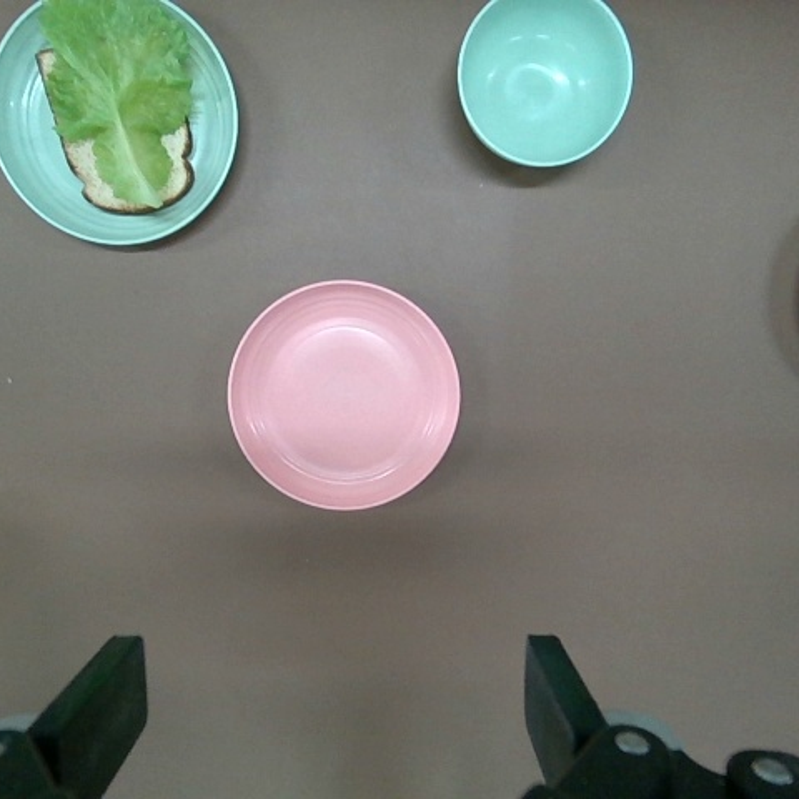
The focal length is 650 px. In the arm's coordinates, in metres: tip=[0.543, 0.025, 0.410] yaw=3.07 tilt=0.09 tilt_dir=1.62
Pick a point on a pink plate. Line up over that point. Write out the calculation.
Pink plate: pixel (345, 395)
Spot straight below the gripper: (361, 392)
Offset right in the picture ≈ -0.014 m
Offset up in the picture ≈ -0.002 m
Picture right, in the arm's axes = (cos(yaw), sin(yaw)) = (cos(3.07), sin(3.07)) = (-0.997, 0.072)
Picture up, in the arm's axes = (-sin(yaw), cos(yaw)) = (-0.072, -0.997)
Move = offset right * picture right + offset up * picture up = -0.014 * (-0.997, 0.072) + (-0.002) * (-0.072, -0.997) = (0.014, 0.001) m
New position = tip + move = (0.543, 0.025) + (0.014, 0.001) = (0.557, 0.026) m
Length of the move = sqrt(0.014^2 + 0.001^2) = 0.014 m
Lined up already (within 0.02 m)? 0.014 < 0.02, so yes
